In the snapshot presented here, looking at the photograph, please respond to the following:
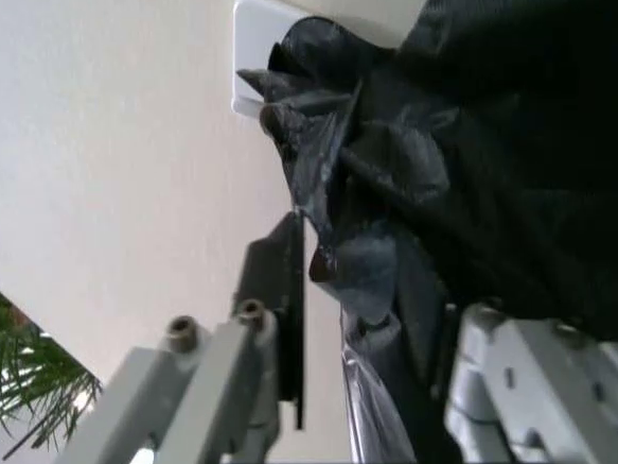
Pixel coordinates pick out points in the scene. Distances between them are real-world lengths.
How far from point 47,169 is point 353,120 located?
351 mm

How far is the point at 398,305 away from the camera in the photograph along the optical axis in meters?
0.123

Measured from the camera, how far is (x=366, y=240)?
0.125 meters

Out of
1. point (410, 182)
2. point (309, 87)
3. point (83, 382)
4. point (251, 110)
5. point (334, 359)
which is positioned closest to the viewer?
point (410, 182)

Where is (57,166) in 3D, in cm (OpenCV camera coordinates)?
(-24.6, -4.8, 32.9)

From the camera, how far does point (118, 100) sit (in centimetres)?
24.5

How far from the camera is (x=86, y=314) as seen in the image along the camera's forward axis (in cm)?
47.9

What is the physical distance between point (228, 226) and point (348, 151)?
14.8 centimetres

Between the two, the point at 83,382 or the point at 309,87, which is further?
the point at 83,382

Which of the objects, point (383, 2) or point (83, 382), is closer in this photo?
point (383, 2)

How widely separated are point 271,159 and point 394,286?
4.31 inches

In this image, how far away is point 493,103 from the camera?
0.427ft

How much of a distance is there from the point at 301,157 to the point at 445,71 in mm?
60

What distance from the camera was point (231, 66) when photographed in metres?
0.191

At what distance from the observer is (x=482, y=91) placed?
0.429 ft

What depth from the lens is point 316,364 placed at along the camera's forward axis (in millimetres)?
294

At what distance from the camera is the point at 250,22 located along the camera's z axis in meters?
0.180

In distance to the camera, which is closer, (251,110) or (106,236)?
(251,110)

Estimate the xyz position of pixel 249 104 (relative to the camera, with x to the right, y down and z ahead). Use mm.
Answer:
(-34, -55, 197)

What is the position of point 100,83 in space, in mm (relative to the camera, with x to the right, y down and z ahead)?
(-152, -81, 246)

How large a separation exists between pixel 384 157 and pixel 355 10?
0.224ft

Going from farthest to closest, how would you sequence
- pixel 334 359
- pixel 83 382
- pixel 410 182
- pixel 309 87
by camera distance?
pixel 83 382
pixel 334 359
pixel 309 87
pixel 410 182

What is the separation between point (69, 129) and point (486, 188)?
1.058 feet
